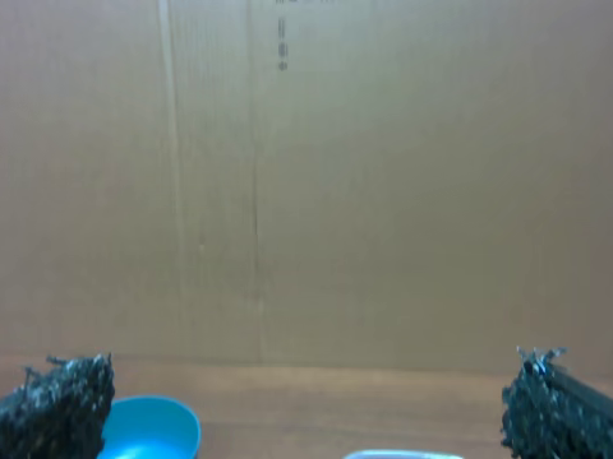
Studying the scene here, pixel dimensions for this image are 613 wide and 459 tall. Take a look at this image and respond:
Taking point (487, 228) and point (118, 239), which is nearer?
point (487, 228)

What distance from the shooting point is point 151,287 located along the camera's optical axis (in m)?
0.754

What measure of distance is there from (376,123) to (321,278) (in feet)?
0.891

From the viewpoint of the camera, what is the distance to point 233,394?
67.5cm

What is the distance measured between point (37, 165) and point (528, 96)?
31.86 inches

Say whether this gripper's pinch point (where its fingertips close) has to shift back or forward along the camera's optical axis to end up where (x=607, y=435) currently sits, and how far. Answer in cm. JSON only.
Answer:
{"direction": "back", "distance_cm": 2.9}

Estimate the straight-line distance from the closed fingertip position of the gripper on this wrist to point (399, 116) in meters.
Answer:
0.591

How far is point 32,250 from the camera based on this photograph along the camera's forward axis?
767 millimetres

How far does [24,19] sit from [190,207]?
0.395 m

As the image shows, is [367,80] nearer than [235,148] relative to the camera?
Yes

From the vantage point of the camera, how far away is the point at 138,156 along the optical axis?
699mm

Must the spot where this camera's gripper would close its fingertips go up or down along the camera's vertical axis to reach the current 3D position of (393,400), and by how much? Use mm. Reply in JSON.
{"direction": "down", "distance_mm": 235}

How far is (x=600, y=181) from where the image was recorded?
0.612 m

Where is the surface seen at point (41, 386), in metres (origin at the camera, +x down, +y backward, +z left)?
(0.028, -0.074, 0.047)

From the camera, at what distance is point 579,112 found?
0.594 metres

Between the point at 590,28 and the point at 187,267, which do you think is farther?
the point at 187,267

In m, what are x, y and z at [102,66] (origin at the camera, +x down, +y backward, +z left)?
(-0.262, -0.669, 0.327)

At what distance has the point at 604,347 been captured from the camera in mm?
672

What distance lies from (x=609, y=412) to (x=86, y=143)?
0.785 meters

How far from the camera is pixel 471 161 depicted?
2.073 feet

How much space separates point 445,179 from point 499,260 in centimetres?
16.2

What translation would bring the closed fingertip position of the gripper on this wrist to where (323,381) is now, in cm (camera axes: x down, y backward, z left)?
(22.4, -60.7, -2.8)

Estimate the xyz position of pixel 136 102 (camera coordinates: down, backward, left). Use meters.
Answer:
(-0.207, -0.677, 0.277)

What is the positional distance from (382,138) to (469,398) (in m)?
0.430

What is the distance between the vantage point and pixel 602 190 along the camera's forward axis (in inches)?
24.22
